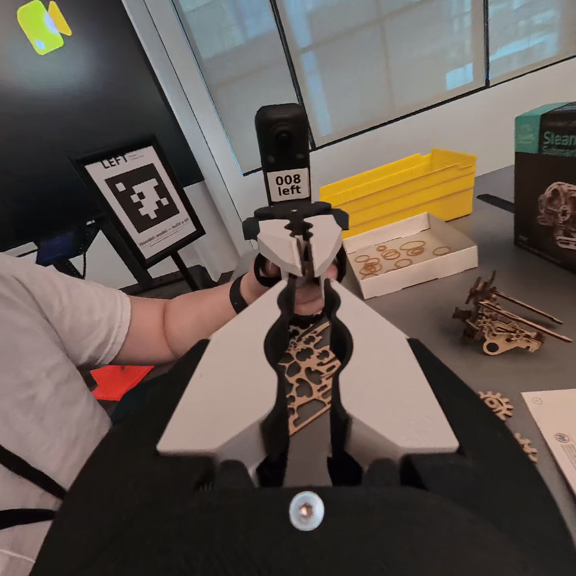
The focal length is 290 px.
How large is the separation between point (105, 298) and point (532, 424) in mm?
482

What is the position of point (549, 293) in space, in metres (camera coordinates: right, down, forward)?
(0.299, 0.007, 0.310)

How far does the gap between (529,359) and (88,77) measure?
1.74 m

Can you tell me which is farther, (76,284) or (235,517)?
(76,284)

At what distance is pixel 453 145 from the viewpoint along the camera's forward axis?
263.8 centimetres

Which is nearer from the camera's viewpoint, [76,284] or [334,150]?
[76,284]

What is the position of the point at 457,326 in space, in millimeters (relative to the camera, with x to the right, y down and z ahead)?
(197, 45, 321)

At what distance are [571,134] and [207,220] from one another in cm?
289.1

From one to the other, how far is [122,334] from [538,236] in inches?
22.20

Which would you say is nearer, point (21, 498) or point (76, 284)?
point (21, 498)

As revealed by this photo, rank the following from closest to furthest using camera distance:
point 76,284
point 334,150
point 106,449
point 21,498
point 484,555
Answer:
point 484,555 → point 106,449 → point 21,498 → point 76,284 → point 334,150

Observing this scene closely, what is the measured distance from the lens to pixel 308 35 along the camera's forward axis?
8.088ft

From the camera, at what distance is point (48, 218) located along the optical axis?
1.61 metres

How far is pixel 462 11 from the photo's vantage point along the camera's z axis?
232.4 centimetres

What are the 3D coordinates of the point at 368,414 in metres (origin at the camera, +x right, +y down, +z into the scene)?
(0.020, 0.031, 0.067)

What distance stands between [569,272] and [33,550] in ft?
1.98

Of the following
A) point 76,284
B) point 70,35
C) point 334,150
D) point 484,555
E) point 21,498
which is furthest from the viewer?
point 334,150

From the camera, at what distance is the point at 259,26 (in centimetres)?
246.7

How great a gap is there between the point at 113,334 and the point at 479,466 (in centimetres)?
44.2

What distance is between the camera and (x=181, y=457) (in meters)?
0.06

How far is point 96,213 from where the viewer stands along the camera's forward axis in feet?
5.26

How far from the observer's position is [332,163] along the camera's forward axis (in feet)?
9.14

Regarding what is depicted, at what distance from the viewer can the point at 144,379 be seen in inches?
63.00
